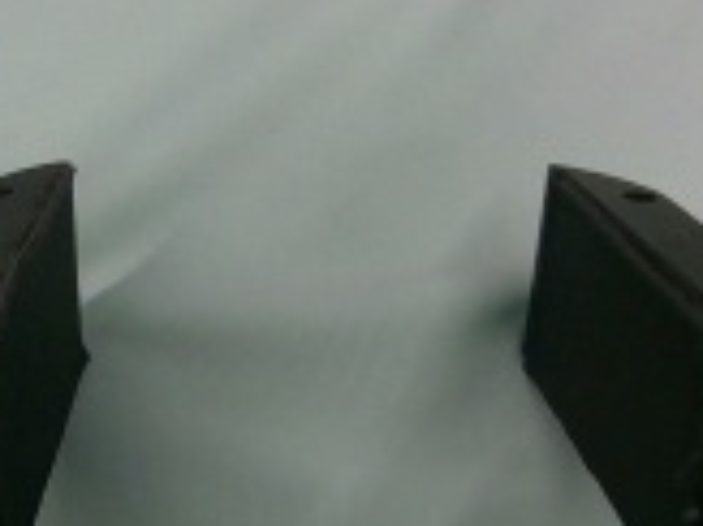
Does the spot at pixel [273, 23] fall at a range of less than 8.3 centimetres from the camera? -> No.
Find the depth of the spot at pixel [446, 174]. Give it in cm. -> 12.5 centimetres.
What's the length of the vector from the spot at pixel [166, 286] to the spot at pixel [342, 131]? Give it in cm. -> 3.4 centimetres.
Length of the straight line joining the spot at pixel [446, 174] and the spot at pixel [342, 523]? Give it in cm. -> 4.7 centimetres.
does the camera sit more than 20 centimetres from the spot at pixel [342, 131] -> No.
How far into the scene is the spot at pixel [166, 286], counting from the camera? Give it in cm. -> 10.8 centimetres.
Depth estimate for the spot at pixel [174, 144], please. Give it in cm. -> 12.3 centimetres.
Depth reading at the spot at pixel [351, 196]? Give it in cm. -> 12.2 centimetres.
